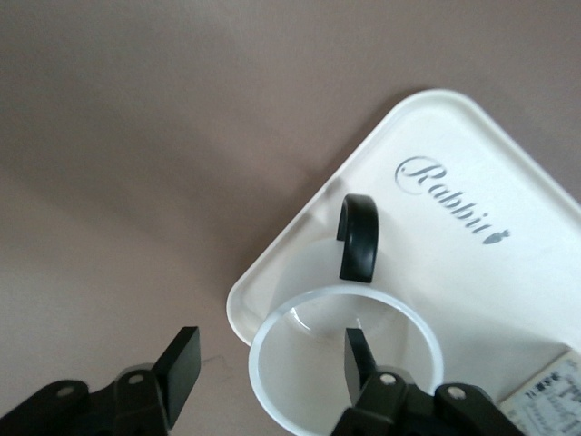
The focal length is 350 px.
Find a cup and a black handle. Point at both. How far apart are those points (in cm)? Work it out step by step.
Cup: at (272, 363), depth ≈ 20.6 cm
Black handle: at (359, 238), depth ≈ 16.7 cm
Gap across the image ≈ 8.7 cm
Depth gap = 20.6 − 16.7 = 3.9 cm
Distance = √(gap across the image² + depth gap²) = √(8.7² + 3.9²) = 9.5 cm
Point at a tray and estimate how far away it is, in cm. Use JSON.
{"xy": [455, 163], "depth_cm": 22.2}
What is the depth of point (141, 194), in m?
0.250
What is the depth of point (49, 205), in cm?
25.9
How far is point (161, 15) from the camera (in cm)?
21.5
